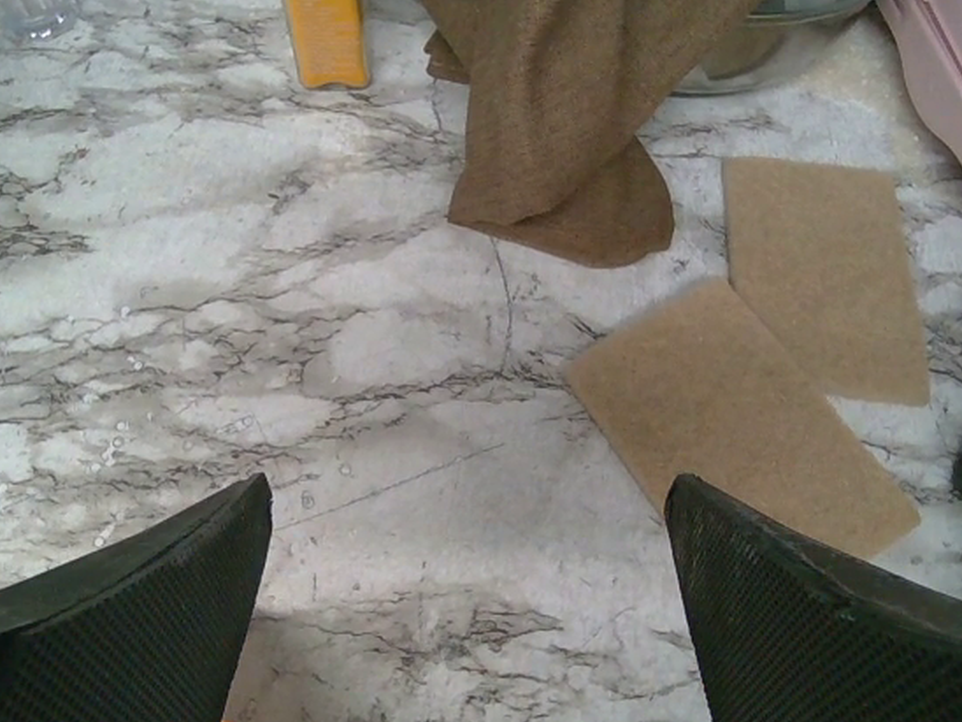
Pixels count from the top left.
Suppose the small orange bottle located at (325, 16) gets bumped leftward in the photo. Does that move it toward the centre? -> No
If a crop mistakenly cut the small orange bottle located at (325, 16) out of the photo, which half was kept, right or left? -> Right
